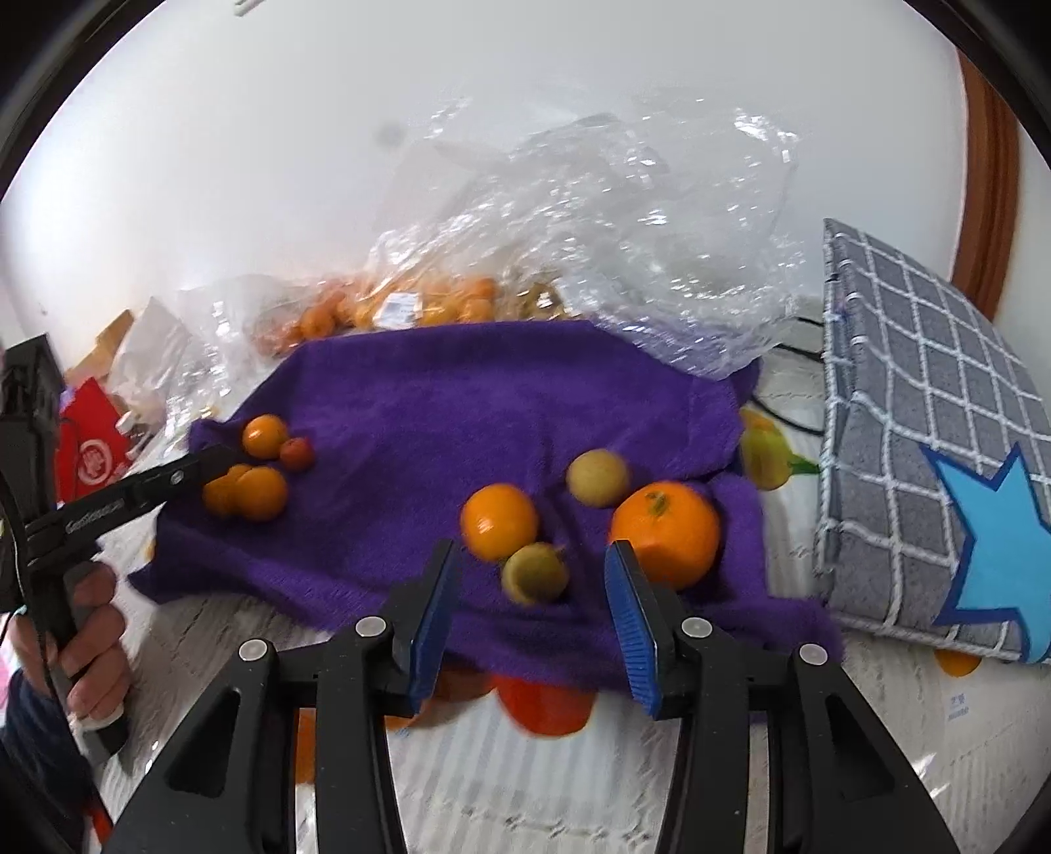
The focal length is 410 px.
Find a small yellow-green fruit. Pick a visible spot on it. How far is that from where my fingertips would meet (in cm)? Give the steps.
Where the fingertips would meet: pixel (536, 558), depth ≈ 12.9 cm
Small yellow-green fruit: pixel (596, 478), depth ≈ 17.2 cm
Forward = object depth - fingertip depth = 17.2 - 12.9 = 4.3 cm
Right of the fingertips ≈ 2.6 cm
Down from the fingertips ≈ -2.3 cm
Distance = √(forward² + right² + down²) = √(4.3² + 2.6² + (-2.3)²) = 5.5 cm
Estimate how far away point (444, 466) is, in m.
0.218
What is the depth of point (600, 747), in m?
0.112
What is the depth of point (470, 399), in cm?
26.2
